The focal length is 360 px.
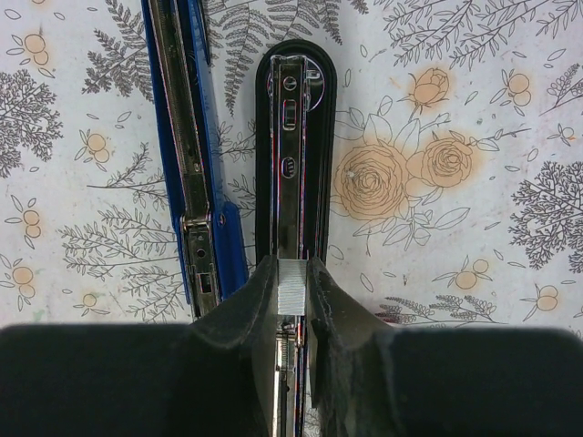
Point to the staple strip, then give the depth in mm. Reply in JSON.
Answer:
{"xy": [292, 291], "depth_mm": 156}

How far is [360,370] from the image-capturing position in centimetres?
4.6

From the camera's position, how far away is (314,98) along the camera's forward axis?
0.177m

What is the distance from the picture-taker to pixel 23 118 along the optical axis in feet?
0.645

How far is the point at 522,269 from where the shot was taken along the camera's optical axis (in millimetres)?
196

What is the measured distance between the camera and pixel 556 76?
0.179 metres

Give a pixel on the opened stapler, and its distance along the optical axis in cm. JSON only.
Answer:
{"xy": [262, 164], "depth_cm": 18.2}

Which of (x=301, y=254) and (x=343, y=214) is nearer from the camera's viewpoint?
(x=301, y=254)

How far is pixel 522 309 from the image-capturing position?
0.200 metres

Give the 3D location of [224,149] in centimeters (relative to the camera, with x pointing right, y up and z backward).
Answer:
(-3.8, 4.0, -19.4)

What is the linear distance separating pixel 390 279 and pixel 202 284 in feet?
0.336

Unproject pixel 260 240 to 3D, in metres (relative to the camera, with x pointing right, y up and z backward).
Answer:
(-0.018, -0.009, -0.186)

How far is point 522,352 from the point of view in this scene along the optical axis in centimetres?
3.2

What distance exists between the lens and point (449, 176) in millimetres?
190

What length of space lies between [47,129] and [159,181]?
0.069 m

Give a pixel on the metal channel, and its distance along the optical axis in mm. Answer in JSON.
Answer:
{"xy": [290, 197], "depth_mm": 160}

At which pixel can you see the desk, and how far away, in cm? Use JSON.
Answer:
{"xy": [455, 109], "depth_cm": 18.4}

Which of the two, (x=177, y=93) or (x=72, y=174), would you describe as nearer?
(x=177, y=93)

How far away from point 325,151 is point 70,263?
163 mm

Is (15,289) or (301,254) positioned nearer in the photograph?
(301,254)
